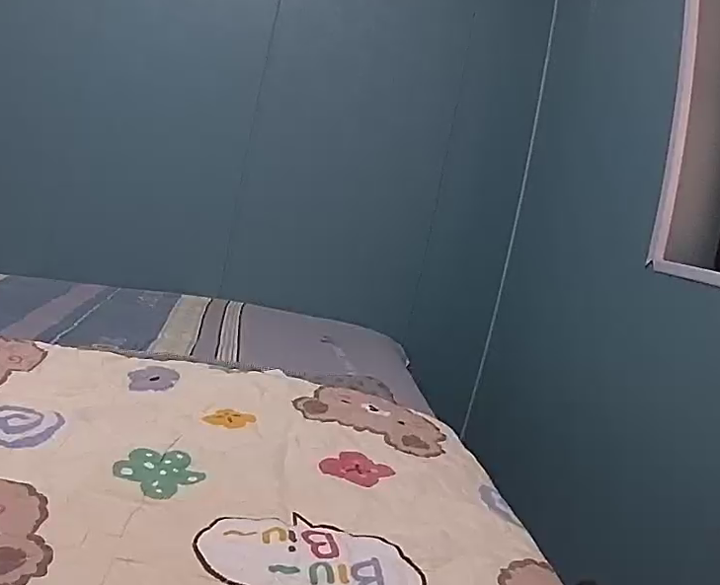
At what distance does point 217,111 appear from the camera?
5.847ft

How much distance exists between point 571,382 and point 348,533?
95.6 centimetres

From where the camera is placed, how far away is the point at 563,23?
5.790ft

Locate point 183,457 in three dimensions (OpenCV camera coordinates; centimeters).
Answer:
(-19.1, 17.4, 61.7)

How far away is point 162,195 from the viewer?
1798mm

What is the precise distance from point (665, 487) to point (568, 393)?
17.70 inches

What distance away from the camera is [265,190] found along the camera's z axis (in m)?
1.829

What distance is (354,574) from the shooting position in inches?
18.44

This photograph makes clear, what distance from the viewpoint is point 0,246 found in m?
1.753

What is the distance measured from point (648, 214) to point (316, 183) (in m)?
1.003

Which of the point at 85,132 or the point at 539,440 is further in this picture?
the point at 85,132

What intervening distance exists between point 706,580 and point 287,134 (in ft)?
5.201

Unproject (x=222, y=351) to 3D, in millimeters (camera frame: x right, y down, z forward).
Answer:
(-285, 120, 1239)

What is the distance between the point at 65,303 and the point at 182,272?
0.443m

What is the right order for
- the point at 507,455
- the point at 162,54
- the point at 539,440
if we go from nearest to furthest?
1. the point at 539,440
2. the point at 507,455
3. the point at 162,54

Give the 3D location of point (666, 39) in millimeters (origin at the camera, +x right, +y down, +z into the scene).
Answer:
(683, -602, 1164)

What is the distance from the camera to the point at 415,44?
5.926ft

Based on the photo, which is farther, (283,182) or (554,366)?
(283,182)

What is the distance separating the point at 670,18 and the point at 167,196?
4.840 ft

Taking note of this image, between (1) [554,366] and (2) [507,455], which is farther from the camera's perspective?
(2) [507,455]

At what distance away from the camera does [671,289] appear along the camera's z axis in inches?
40.80

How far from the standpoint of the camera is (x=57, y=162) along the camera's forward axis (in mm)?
1743

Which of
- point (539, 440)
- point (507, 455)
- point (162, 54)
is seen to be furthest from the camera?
point (162, 54)
